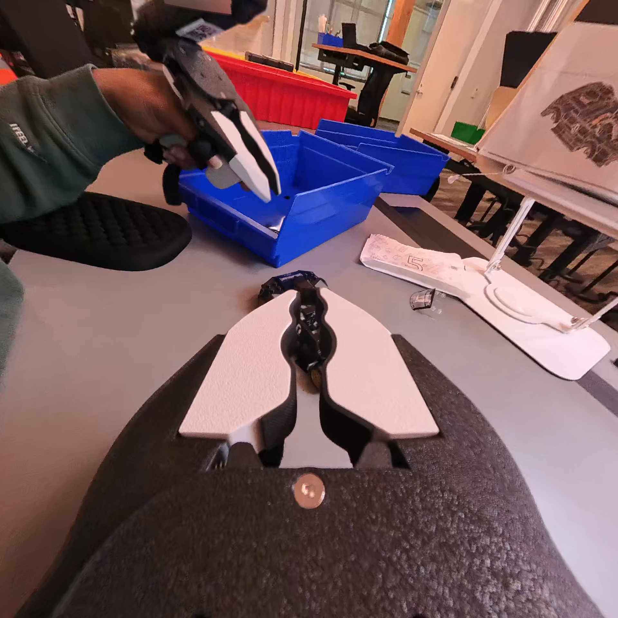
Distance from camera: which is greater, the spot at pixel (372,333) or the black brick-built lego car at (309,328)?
the black brick-built lego car at (309,328)
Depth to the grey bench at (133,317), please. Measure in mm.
244 millimeters
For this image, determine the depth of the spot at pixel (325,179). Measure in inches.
20.7 inches
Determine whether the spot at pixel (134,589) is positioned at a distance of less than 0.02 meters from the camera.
no
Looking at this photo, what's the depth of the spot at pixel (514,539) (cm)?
4.7 centimeters
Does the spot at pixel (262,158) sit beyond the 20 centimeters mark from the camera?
yes
